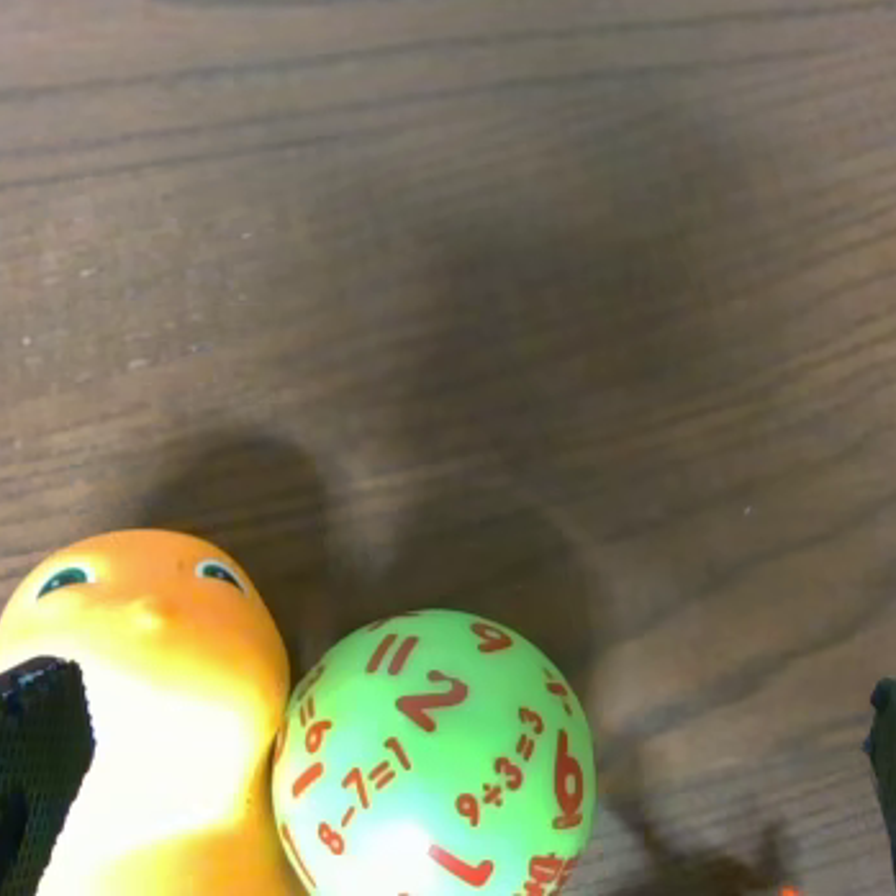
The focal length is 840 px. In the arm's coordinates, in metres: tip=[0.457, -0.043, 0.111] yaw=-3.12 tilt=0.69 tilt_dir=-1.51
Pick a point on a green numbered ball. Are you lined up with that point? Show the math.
Green numbered ball: at (437, 740)
Going straight down, the gripper lands at: (480, 706)
Offset right in the image: about -0.007 m
Offset up in the image: about -0.006 m
Image right, in the arm's axes = (cos(yaw), sin(yaw)) = (cos(-3.12), sin(-3.12)) = (-1.000, -0.022)
Image up, in the arm's axes = (-sin(yaw), cos(yaw)) = (0.022, -1.000)
Move = offset right * image right + offset up * image up = -0.007 * (-1.000, -0.022) + (-0.006) * (0.022, -1.000) = (0.007, 0.006) m
Target = tip + move = (0.457, -0.043) + (0.007, 0.006) = (0.464, -0.037) m
Distance to move = sqrt(0.007^2 + 0.006^2) = 0.009 m
Lined up (within 0.02 m)? 0.009 < 0.02, so yes
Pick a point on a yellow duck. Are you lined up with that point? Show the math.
Yellow duck: at (139, 604)
Going straight down, the gripper lands at: (480, 706)
Offset right in the image: about -0.065 m
Offset up in the image: about 0.017 m
Image right, in the arm's axes = (cos(yaw), sin(yaw)) = (cos(-3.12), sin(-3.12)) = (-1.000, -0.022)
Image up, in the arm's axes = (-sin(yaw), cos(yaw)) = (0.022, -1.000)
Move = offset right * image right + offset up * image up = -0.065 * (-1.000, -0.022) + 0.017 * (0.022, -1.000) = (0.065, -0.016) m
Target = tip + move = (0.457, -0.043) + (0.065, -0.016) = (0.522, -0.059) m
Distance to move = sqrt(0.065^2 + (-0.016)^2) = 0.067 m
Lined up (within 0.02 m)? 0.067 >= 0.02, so no
